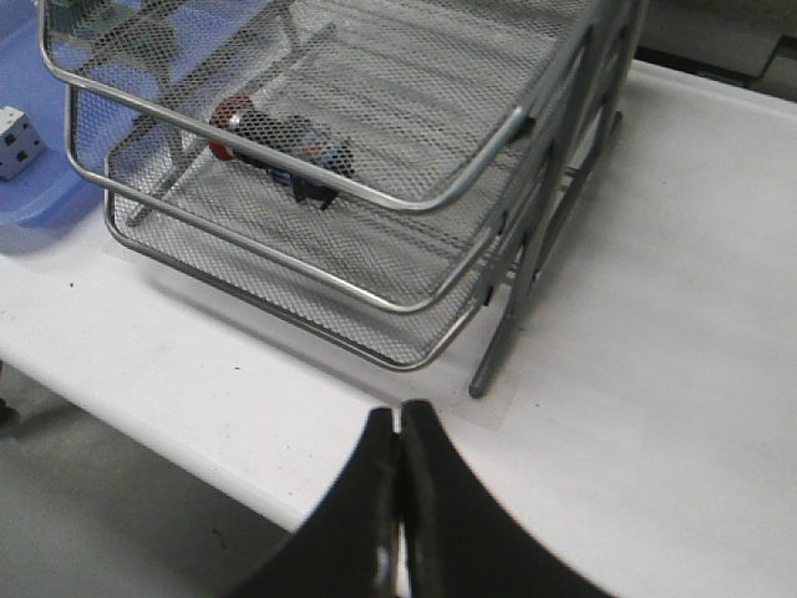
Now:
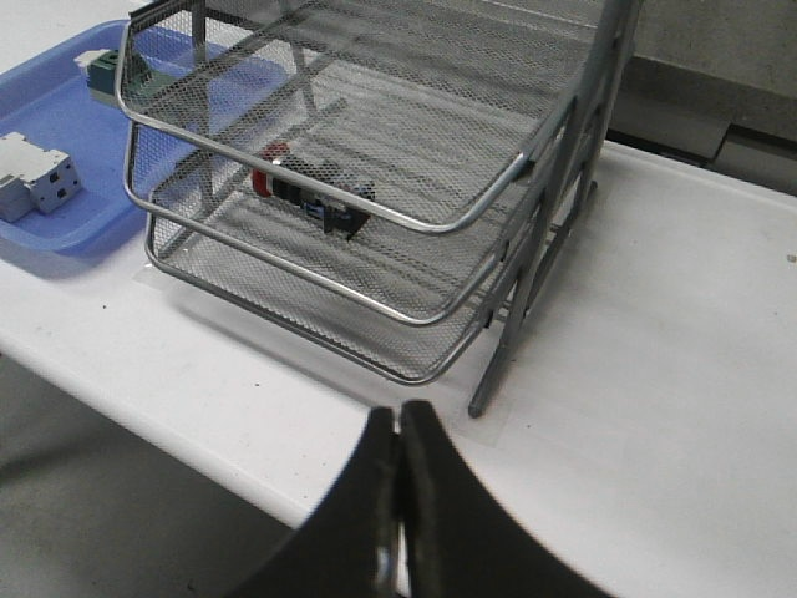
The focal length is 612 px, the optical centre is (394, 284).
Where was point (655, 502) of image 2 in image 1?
[682, 492]
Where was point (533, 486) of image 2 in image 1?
[543, 477]
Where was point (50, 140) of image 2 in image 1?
[7, 94]
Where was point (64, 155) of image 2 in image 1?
[19, 113]
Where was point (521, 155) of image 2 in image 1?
[518, 109]
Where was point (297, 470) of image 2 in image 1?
[281, 465]
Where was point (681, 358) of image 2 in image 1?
[715, 320]
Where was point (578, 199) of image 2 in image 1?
[599, 136]
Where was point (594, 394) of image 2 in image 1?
[614, 367]
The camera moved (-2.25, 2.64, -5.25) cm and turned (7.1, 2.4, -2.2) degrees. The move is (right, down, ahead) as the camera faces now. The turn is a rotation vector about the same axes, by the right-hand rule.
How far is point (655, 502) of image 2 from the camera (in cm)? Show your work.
Same point in image 1: (682, 492)
Lens distortion: small
Corrected for the turn = (682, 492) rotated by (-7.1, -2.4, 2.2) degrees = (656, 587)
Shift in y = 587 - 502 = 85 px
Pixels from centre = 587 - 284 = 303 px
Depth = (focal length * move down - pixels from centre * move ahead) / shift = (612 * 2.64 - 303 * (-5.25)) / 85 = (1615.68 - (-1590.75)) / 85 = 3206.43 / 85 = 37.7 cm
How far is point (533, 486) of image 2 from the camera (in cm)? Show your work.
Same point in image 1: (543, 477)
Lens distortion: small
Corrected for the turn = (543, 477) rotated by (-7.1, -2.4, 2.2) degrees = (513, 567)
Shift in y = 567 - 486 = 81 px
Pixels from centre = 567 - 284 = 283 px
Depth = (focal length * move down - pixels from centre * move ahead) / shift = (612 * 2.64 - 283 * (-5.25)) / 81 = (1615.68 - (-1485.75)) / 81 = 3101.43 / 81 = 38.3 cm
